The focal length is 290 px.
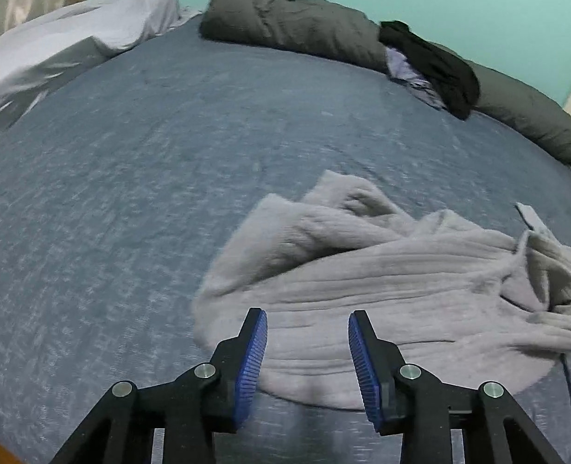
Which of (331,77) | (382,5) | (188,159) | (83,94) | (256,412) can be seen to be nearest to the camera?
(256,412)

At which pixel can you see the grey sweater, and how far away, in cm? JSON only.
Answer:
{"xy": [380, 291], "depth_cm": 23.7}

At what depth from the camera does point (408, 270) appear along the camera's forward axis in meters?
0.24

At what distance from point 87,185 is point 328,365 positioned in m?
0.34

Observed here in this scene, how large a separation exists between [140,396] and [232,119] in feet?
1.45

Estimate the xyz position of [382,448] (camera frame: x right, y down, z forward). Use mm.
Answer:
(76, 177, 174)

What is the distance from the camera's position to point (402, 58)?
0.71m

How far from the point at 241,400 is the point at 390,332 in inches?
7.11

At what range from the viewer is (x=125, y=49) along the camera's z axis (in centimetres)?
61.9

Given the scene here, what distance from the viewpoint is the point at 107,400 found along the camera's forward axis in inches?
2.30

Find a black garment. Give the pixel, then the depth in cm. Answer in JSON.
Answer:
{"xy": [435, 64], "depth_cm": 69.7}

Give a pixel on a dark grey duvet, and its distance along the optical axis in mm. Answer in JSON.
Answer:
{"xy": [287, 17], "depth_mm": 684}

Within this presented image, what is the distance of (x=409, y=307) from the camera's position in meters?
0.24

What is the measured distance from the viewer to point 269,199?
0.808 feet

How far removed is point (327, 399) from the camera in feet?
0.63

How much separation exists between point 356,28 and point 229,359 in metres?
0.94

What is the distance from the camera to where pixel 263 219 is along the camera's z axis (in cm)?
23.2

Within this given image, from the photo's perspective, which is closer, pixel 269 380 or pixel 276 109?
pixel 269 380

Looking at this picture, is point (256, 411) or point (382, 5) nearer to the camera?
point (256, 411)

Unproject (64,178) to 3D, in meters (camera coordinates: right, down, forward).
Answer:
(-0.294, -0.073, 0.290)
